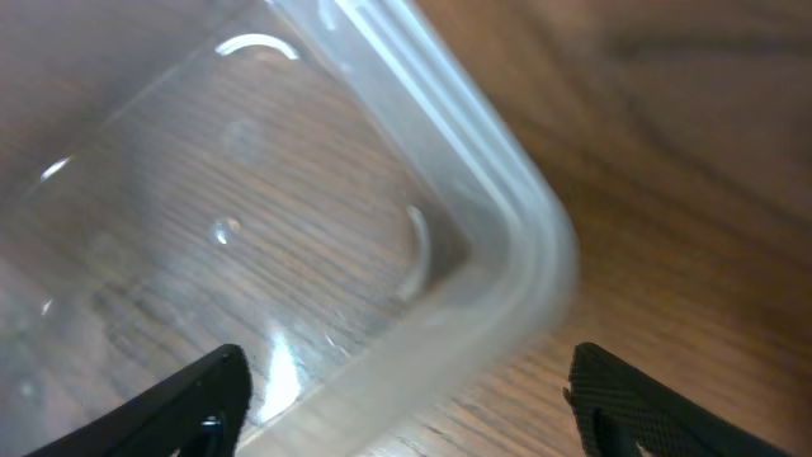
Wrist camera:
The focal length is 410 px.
(1) how far in front of the tool tip is the container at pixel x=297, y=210, along the approach
Give it in centimetres. Format: JSON
Solution: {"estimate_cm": 10.2}
(2) left or right of the gripper, the container? Format: JSON
Solution: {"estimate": "left"}
